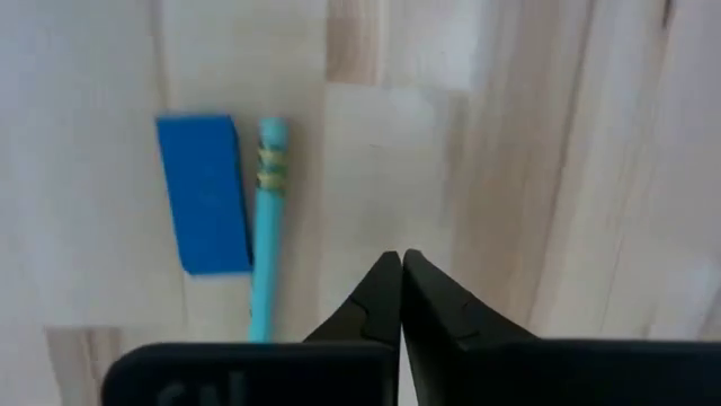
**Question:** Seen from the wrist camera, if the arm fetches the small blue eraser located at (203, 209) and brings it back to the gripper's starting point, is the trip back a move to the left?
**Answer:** no

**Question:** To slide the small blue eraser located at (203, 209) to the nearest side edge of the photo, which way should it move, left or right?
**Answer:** left

